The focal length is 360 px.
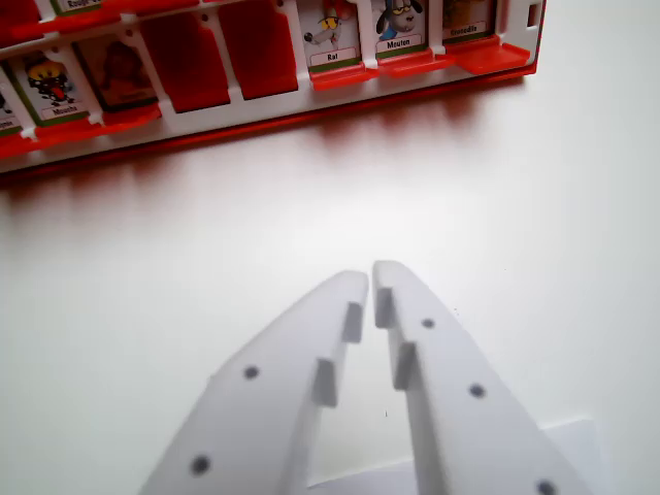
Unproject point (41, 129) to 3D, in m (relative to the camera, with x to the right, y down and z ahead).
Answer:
(-0.131, -0.049, 0.160)

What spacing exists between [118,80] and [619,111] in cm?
24.0

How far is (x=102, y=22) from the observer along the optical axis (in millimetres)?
136

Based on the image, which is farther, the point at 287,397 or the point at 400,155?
the point at 400,155

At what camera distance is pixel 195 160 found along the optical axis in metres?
0.177

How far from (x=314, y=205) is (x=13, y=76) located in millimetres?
138

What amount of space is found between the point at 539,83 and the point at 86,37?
0.209 metres

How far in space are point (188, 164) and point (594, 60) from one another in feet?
0.709

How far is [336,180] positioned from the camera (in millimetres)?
175

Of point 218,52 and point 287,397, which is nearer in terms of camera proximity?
point 287,397

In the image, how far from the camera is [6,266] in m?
0.166

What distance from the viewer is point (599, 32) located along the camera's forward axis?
0.189 metres

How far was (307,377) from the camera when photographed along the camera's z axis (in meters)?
0.063

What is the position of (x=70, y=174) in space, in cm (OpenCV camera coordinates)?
(-12.9, -3.1, 17.5)

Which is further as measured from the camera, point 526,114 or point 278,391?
point 526,114

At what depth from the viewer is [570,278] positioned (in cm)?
16.5

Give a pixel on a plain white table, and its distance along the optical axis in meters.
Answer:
(536, 205), 0.172 meters

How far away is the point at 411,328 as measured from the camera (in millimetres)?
75
